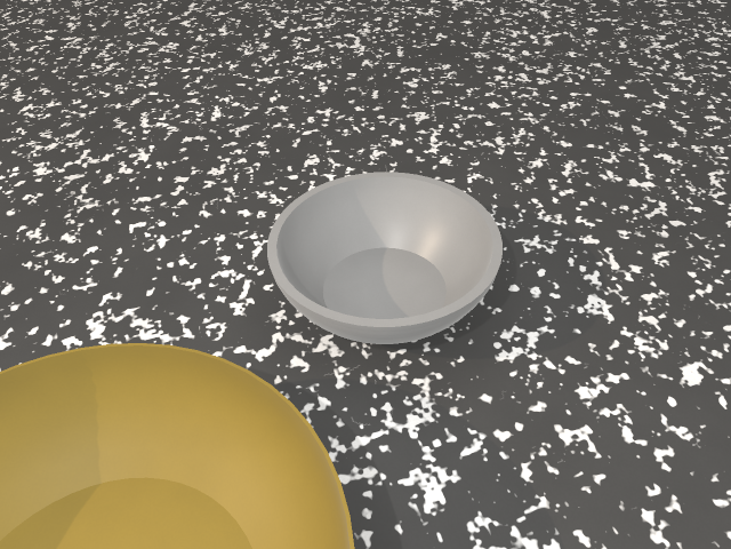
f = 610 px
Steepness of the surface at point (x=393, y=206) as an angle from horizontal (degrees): 60
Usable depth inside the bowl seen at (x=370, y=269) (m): 0.03
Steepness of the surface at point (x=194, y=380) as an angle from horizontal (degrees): 69
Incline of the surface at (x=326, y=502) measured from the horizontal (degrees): 66
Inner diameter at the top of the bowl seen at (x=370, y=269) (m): 0.10
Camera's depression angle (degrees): 44
